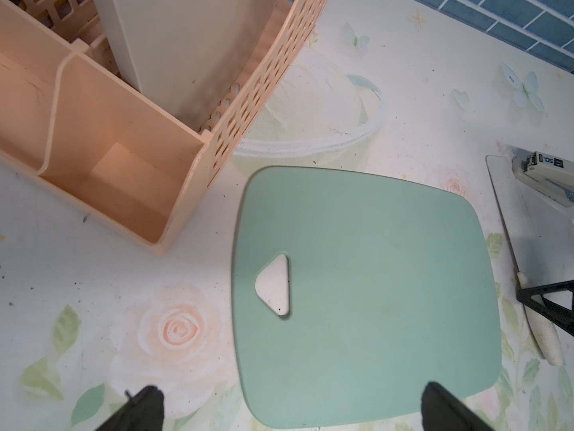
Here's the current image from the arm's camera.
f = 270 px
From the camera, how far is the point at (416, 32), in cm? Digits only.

42

